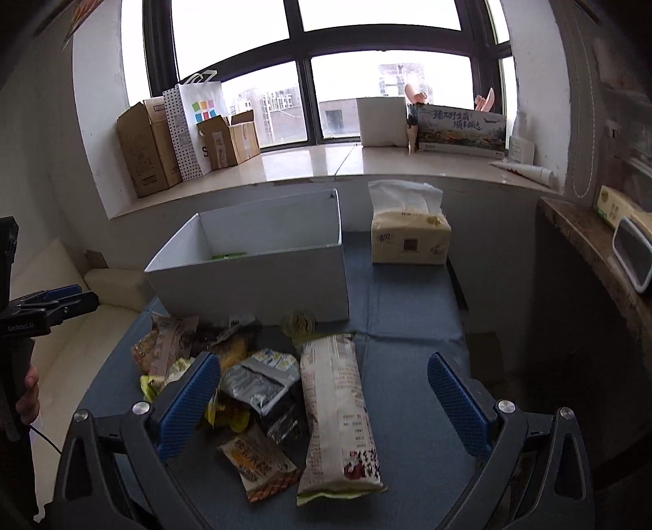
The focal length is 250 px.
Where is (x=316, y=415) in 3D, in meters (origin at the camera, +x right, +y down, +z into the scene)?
(-0.004, 0.114, 0.192)

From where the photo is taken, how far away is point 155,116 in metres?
0.620

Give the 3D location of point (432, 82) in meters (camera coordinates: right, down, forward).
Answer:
(0.439, -0.787, 0.681)

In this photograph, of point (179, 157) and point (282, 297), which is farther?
point (179, 157)

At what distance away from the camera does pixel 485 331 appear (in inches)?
25.20

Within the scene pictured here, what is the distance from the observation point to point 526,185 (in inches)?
15.08

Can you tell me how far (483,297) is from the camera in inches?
22.39

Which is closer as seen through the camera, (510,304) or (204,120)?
(510,304)

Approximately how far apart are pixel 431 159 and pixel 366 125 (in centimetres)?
28.3

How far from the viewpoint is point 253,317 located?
34.0 centimetres

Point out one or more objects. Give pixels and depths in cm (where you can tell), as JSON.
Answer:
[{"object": "dark side shelf", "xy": [591, 253]}, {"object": "long white packet", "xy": [336, 412], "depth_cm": 19.4}, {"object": "tissue pack", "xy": [410, 241], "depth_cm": 38.9}]

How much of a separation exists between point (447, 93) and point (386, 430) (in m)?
1.108

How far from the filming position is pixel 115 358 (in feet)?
1.060

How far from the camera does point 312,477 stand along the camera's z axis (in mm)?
159

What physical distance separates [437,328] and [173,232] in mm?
746

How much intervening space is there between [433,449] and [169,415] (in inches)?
9.26

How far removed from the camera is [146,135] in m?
0.643

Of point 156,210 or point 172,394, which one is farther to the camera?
point 156,210
